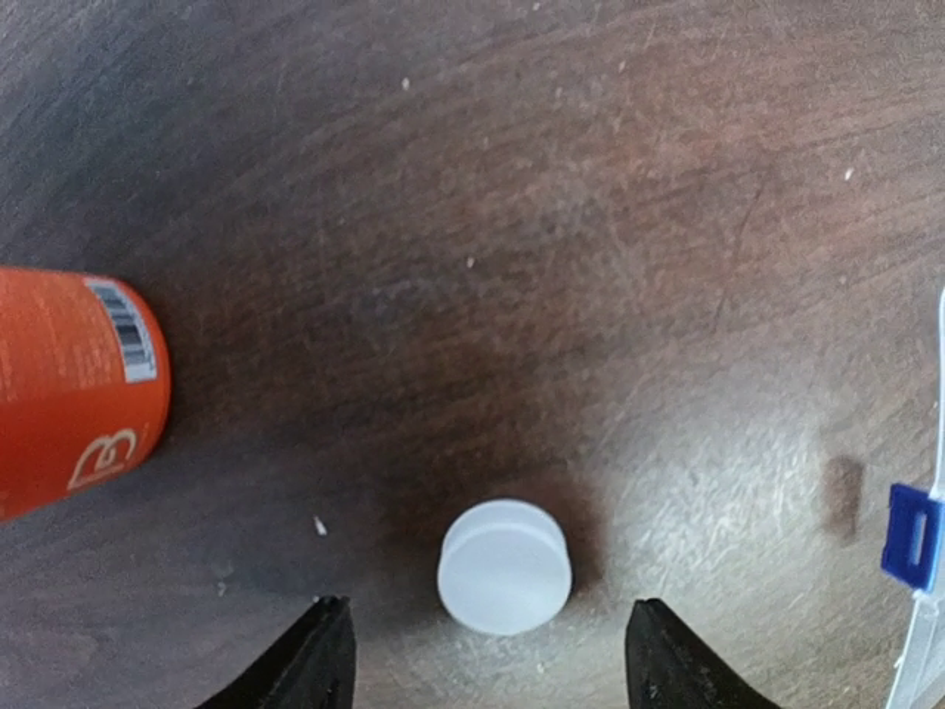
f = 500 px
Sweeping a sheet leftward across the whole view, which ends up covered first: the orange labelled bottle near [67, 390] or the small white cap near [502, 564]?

the small white cap

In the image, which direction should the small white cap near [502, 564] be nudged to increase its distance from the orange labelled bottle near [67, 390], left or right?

right

